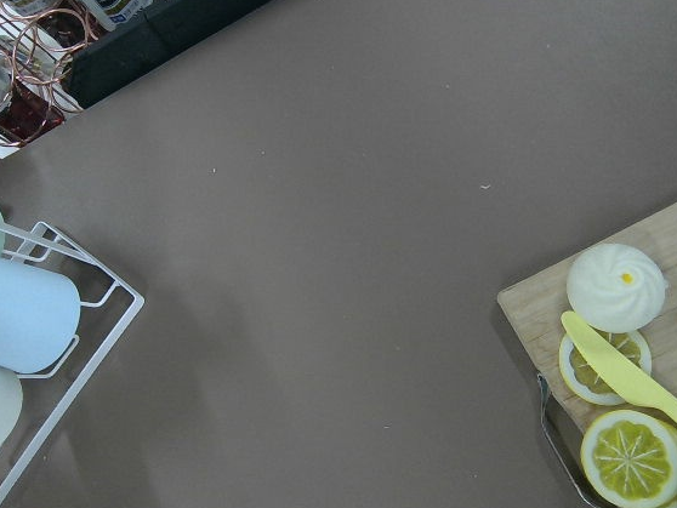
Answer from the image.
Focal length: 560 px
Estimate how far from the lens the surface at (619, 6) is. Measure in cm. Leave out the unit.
46.5
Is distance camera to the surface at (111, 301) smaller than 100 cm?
yes
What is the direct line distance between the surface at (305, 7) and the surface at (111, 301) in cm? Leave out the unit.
32.1
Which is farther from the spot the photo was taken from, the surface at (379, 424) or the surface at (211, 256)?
surface at (211, 256)
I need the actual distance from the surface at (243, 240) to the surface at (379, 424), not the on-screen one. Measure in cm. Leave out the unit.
18.8
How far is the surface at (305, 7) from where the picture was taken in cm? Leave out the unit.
52.7
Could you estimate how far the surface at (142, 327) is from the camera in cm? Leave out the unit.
47.9
